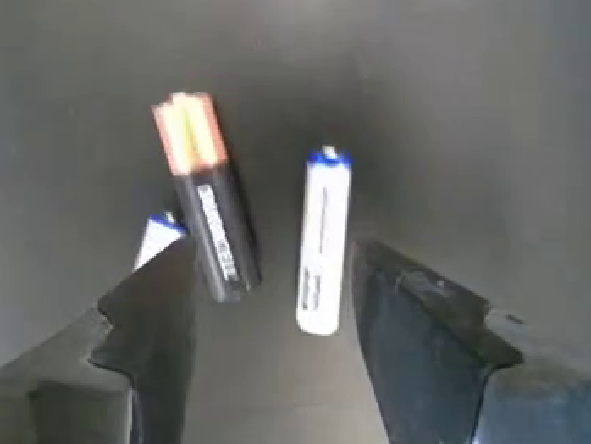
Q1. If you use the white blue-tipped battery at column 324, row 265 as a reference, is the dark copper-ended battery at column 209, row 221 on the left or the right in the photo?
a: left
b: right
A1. a

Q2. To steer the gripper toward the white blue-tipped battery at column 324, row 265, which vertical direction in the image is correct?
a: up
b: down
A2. b

